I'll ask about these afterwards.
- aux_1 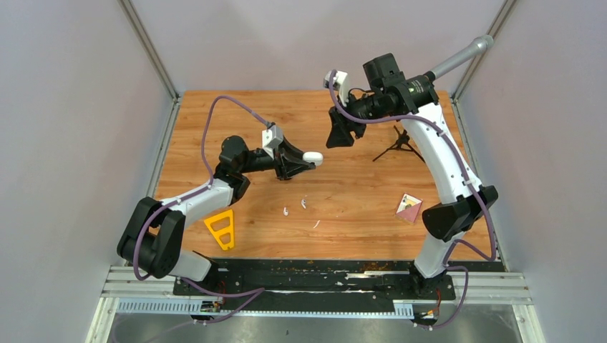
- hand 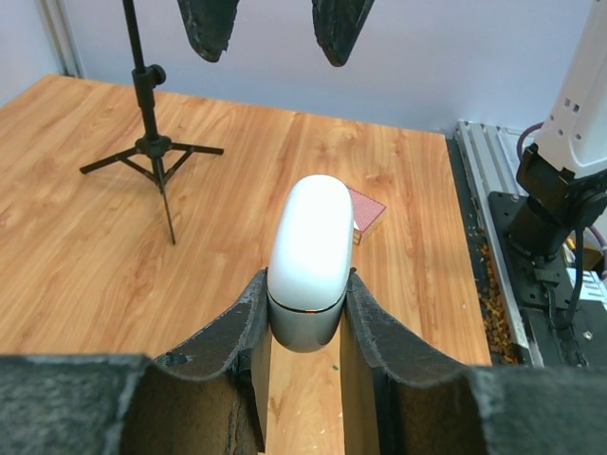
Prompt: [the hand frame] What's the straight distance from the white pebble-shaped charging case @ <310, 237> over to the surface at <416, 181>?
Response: 52.3 centimetres

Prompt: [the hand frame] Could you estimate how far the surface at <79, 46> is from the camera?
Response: 74.9 centimetres

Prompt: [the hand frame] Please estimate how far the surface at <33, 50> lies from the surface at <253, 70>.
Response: 36.7 centimetres

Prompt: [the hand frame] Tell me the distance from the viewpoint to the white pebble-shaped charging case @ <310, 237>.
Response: 11.2 centimetres

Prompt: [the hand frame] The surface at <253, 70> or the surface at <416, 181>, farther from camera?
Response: the surface at <253, 70>

